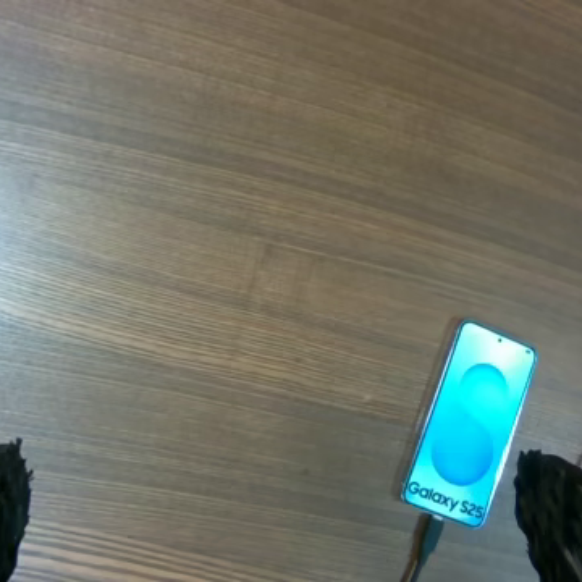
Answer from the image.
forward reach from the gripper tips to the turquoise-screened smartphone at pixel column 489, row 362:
27 cm
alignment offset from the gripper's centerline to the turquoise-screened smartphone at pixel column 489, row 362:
Right by 16 cm and down by 16 cm
